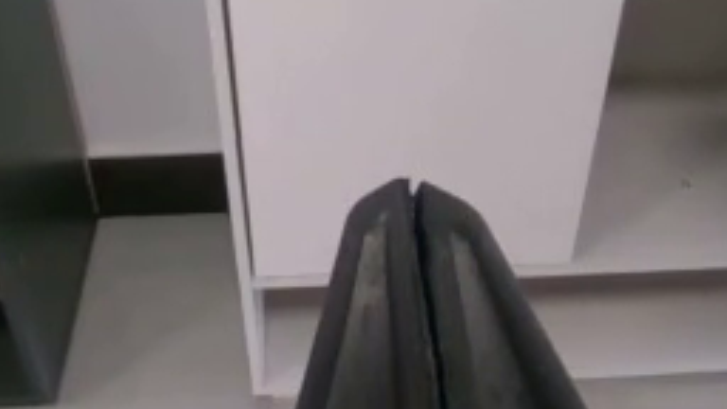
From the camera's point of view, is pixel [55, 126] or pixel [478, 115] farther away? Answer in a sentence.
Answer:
It would be pixel [55, 126].
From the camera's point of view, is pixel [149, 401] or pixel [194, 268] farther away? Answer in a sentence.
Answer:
It would be pixel [194, 268].
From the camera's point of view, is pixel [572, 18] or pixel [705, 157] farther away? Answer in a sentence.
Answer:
It would be pixel [705, 157].
